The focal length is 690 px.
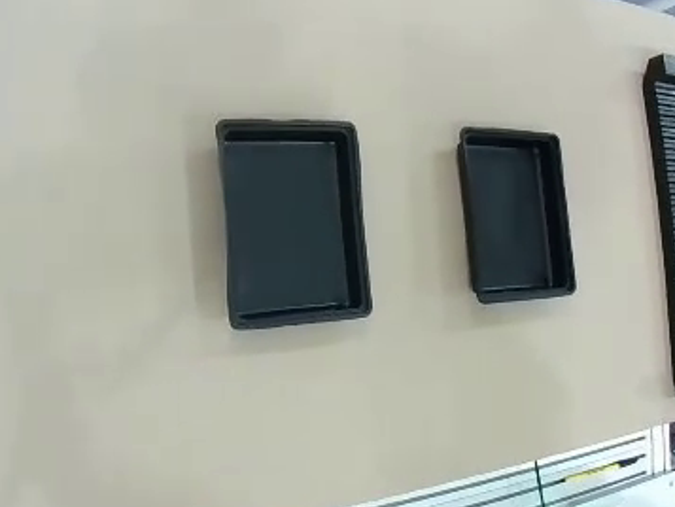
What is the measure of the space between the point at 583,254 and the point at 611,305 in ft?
0.257

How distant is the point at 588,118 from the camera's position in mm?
820

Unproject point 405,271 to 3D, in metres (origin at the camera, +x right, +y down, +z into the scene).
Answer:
(0.070, 0.018, 0.701)

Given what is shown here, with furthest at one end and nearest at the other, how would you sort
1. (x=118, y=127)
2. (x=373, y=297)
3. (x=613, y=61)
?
(x=613, y=61), (x=373, y=297), (x=118, y=127)

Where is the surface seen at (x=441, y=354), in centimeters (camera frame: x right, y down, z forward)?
(10.9, 10.6, 70.8)

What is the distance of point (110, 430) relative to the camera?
575 mm

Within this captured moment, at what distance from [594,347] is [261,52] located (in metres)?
0.517

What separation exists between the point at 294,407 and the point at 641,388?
0.474m

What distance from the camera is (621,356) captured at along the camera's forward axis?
80.8cm

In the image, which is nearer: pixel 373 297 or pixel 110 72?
pixel 110 72

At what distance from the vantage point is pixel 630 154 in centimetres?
84.3

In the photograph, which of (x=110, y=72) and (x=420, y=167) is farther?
(x=420, y=167)

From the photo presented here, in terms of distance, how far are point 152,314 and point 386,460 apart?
278 mm

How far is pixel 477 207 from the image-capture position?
0.712 metres

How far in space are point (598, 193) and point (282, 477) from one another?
51.3 centimetres

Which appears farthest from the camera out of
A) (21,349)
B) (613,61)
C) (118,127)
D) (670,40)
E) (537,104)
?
(670,40)

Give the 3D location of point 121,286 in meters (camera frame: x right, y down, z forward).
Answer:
(-0.193, 0.026, 0.592)

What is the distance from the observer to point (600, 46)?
0.842 metres

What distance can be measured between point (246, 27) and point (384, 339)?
1.129 ft

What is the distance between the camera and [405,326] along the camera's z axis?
695 mm

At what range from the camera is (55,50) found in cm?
58.5

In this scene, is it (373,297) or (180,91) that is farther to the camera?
(373,297)

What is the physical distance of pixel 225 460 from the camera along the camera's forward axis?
0.611 metres
